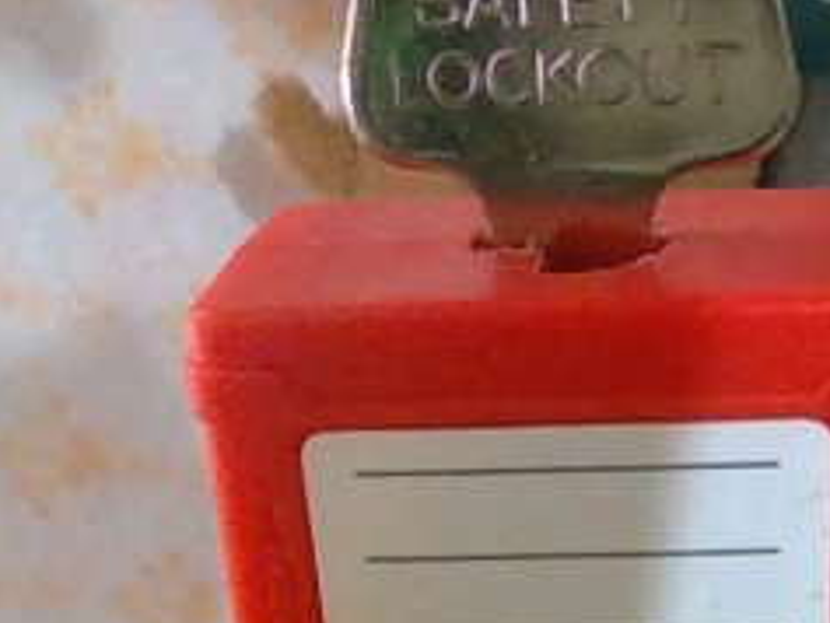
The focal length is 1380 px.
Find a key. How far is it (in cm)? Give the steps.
Location: (565, 36)
Edges: (355, 1), (779, 1)
Size in the image = 779 − 355 = 424 px
True size ≈ 2.3 cm
Depth = focal length × true size / size in the image = 1380 × 2.3 / 424 = 7.5 cm
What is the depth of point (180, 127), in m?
0.577
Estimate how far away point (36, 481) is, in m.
0.614
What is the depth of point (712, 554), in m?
0.070
